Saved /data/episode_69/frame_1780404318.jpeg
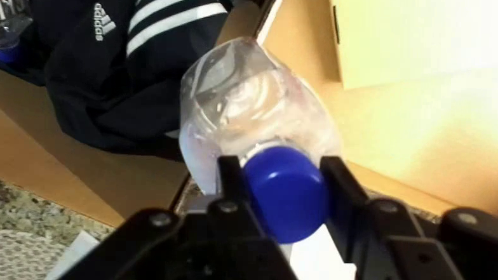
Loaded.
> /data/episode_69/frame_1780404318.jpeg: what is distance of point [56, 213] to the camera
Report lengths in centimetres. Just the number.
54.2
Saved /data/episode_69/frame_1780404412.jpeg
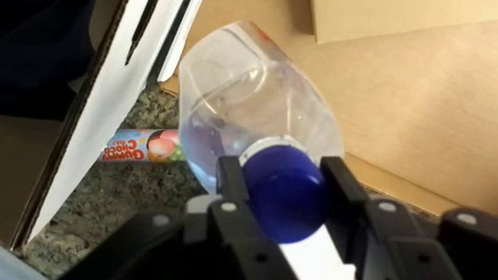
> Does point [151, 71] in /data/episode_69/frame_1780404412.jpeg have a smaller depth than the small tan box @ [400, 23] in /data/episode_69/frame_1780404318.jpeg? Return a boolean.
True
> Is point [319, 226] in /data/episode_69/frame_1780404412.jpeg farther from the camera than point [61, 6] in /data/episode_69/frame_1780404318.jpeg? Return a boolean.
False
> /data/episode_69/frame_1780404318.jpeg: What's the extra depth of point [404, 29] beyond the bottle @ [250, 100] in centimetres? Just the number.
33.9
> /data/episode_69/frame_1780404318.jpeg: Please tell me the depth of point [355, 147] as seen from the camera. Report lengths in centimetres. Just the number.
62.0
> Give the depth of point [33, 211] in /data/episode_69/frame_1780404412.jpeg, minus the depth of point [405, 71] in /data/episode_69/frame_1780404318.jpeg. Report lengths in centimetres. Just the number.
-33.0
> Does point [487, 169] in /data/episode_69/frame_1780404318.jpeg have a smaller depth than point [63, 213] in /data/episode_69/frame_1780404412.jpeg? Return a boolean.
False
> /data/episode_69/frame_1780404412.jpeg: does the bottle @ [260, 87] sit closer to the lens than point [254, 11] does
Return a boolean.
True
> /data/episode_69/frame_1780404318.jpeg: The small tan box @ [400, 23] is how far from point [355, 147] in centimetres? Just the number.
16.7
